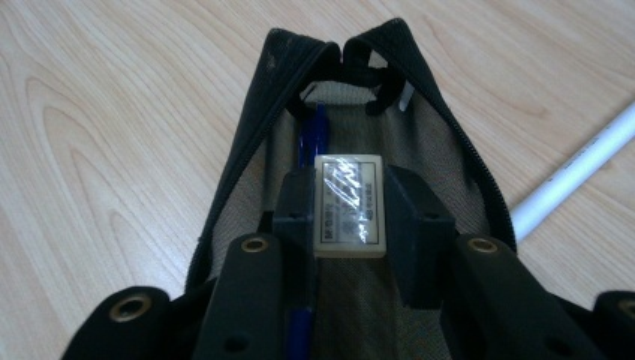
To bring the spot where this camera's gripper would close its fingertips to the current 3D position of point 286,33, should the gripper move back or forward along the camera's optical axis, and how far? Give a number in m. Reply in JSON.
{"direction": "forward", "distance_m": 0.024}

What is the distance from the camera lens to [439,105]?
10.6cm

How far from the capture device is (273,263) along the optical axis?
0.216ft

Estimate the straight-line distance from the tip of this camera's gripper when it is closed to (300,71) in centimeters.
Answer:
5.0

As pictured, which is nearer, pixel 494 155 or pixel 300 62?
pixel 300 62

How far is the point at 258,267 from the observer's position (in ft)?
0.211

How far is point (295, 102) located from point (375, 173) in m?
0.086

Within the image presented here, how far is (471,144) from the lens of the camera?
0.101 metres

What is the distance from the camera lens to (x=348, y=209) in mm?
101

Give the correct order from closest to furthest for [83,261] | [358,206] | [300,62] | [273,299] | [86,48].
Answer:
[273,299], [358,206], [300,62], [83,261], [86,48]

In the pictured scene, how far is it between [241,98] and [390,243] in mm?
142

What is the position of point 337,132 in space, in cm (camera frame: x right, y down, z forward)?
(1.2, -2.7, 18.7)

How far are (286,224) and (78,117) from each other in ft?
0.630

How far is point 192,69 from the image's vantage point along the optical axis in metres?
0.207

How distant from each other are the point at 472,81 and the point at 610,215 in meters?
0.101

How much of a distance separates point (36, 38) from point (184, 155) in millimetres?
146

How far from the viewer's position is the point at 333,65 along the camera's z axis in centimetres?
16.0

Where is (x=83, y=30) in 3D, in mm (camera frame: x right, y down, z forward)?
(-161, -102, 222)

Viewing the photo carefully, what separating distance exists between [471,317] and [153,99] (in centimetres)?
20.5

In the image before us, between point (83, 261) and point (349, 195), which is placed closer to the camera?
point (349, 195)

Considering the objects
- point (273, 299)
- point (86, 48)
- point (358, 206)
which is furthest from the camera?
point (86, 48)

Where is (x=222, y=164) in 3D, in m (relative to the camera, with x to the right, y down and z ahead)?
(-0.054, -0.009, 0.185)

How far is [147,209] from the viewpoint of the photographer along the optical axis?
0.177 metres

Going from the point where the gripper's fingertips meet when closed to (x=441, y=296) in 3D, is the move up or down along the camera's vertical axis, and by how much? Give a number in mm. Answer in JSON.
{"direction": "down", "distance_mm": 21}

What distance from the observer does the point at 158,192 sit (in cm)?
18.0

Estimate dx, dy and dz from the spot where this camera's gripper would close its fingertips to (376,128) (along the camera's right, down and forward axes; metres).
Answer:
(0.026, -0.036, 0.075)

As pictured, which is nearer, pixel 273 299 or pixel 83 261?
pixel 273 299
